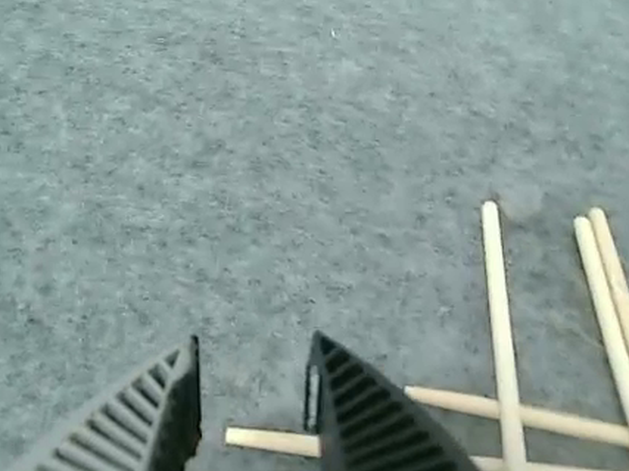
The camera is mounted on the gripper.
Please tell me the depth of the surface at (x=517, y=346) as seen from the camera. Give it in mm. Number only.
201
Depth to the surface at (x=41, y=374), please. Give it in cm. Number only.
17.2
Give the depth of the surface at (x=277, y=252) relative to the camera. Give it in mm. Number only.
205
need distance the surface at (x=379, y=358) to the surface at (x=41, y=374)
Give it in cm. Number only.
9.2
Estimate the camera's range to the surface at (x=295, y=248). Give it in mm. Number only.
207
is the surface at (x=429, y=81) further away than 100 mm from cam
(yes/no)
Yes.
